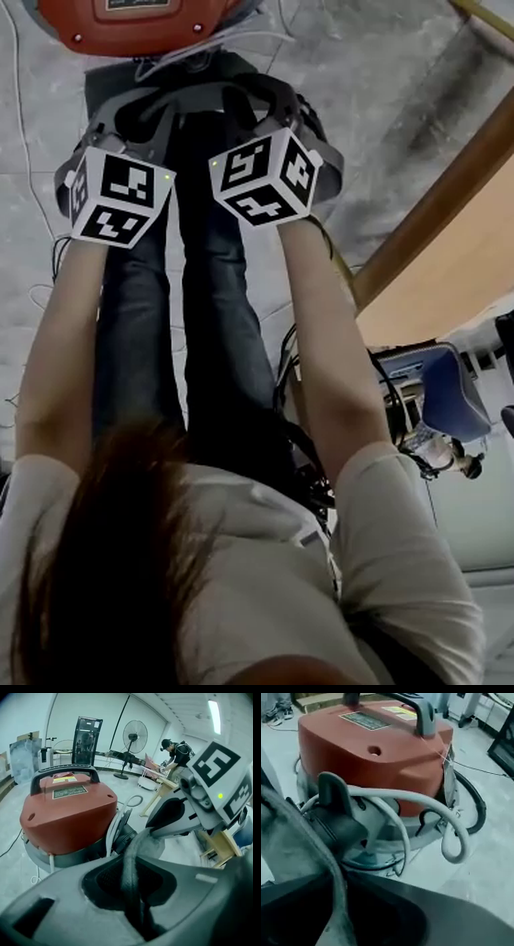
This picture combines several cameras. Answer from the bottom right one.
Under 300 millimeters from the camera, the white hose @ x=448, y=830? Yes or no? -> Yes.
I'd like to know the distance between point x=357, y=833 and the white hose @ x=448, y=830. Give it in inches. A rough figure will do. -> 4
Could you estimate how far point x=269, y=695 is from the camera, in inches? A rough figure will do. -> 24
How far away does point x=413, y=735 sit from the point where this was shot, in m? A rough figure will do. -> 0.15
